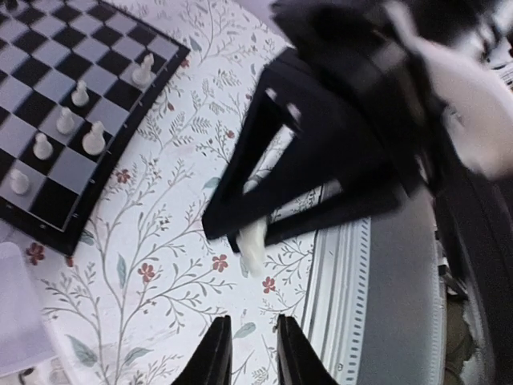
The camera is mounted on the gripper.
1. Along the line the hand is pointing, how far ahead of the fingertips does the board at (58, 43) lie? I need it in mm. Roughly is fine.
About 186 mm.
2. Along the line the hand is pointing, how far ahead of the fingertips does the white pawn at (93, 142) lie? I need it in mm. Roughly is fine.
About 130 mm.
3. Am I to the right of the white pawn at (93, 142), meaning I should slide left?
Yes.
4. Please report the up or down distance, in the wrist camera image, between the gripper's pointing line and the board. I need it in mm. Roughly is fine.
Up 134 mm.
5. which way in the cam pic up or down so the jaws face the white pawn at (93, 142)
Up.
